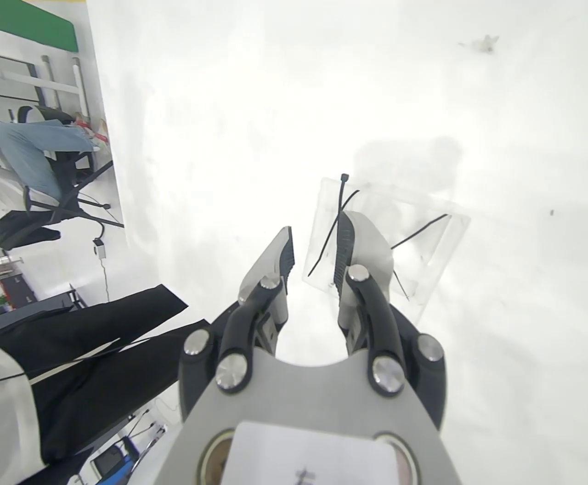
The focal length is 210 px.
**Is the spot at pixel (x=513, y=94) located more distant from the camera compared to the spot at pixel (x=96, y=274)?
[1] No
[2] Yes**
[1] No

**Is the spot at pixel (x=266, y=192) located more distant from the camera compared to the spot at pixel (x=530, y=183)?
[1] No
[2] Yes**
[2] Yes

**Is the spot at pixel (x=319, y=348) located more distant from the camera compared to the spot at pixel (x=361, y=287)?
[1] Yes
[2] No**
[1] Yes

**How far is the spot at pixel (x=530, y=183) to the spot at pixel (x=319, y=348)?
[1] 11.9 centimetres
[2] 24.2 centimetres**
[2] 24.2 centimetres

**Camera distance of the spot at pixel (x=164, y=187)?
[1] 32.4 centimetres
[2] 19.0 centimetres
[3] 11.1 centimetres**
[1] 32.4 centimetres

